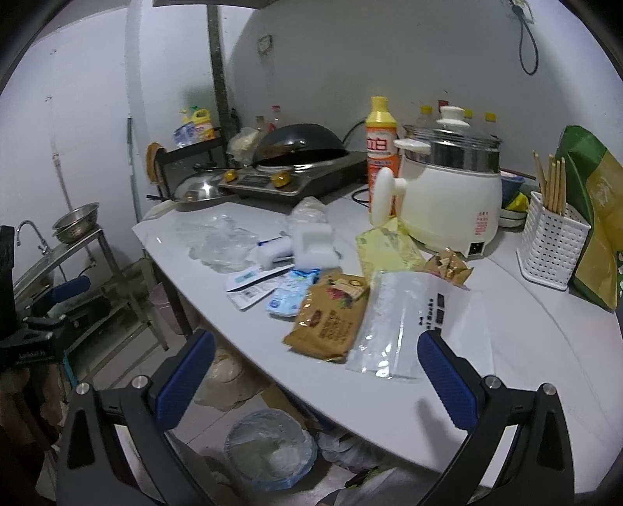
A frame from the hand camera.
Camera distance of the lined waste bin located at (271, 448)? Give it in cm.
It's roughly 56.1 cm from the lens.
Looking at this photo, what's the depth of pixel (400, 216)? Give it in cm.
Depth: 36.3 cm.
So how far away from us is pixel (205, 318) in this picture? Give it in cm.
Pixel (205, 318) sits about 28.7 cm away.
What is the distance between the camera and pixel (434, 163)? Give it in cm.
Maybe 27.5 cm.
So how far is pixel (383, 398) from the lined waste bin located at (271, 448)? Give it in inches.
I get 24.9 in.
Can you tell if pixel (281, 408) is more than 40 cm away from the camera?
yes
